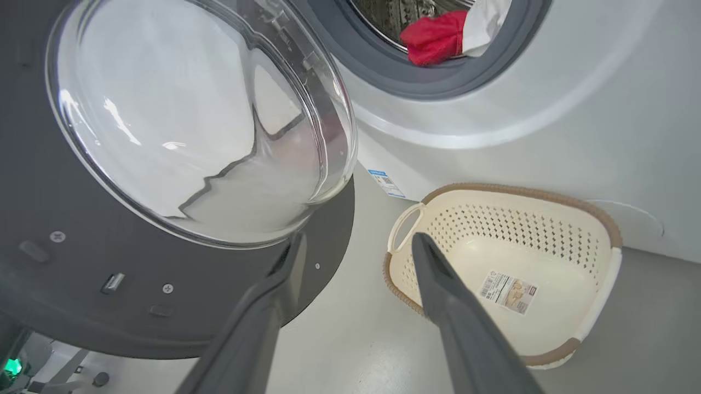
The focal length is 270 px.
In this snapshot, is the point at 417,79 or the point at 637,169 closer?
the point at 637,169

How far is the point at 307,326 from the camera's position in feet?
2.311

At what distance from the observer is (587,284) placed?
1.299 ft

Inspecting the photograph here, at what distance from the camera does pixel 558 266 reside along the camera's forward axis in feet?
1.420

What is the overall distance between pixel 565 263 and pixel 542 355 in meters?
0.217

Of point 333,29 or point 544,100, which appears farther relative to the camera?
point 333,29

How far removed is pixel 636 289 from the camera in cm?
36.4

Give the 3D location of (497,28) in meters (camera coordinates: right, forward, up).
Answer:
(0.170, 0.300, 0.217)

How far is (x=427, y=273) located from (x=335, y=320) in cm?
62.5

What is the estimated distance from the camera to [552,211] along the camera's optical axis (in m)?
0.377

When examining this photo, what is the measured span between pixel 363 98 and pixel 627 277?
0.495 metres

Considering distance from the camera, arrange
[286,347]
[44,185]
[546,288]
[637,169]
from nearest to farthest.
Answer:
[44,185], [637,169], [546,288], [286,347]

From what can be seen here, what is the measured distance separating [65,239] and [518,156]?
1.512 feet

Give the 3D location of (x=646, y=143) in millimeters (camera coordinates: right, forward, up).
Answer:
(282, 240, 70)

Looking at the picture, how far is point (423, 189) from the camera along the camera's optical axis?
23.61 inches

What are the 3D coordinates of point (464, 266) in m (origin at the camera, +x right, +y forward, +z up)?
(0.231, 0.538, -0.098)

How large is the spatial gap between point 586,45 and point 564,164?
14.2 cm

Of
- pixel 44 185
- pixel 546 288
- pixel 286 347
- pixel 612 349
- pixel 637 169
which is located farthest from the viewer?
pixel 286 347

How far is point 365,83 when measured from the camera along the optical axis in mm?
443

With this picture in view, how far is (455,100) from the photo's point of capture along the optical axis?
36.3 cm

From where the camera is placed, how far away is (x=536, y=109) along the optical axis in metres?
0.297

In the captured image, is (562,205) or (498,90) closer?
(498,90)

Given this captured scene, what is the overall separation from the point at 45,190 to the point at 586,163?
19.25 inches
